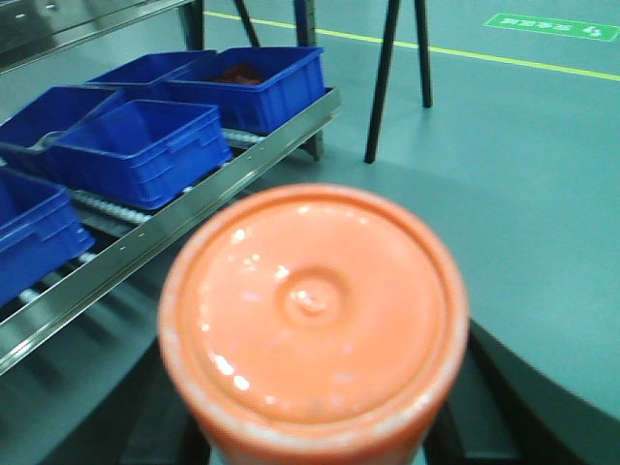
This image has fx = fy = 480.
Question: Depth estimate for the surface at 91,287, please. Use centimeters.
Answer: 118.3 centimeters.

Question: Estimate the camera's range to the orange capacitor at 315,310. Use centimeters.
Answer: 8.9 centimeters.

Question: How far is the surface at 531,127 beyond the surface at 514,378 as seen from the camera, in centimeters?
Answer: 195.3 centimeters.

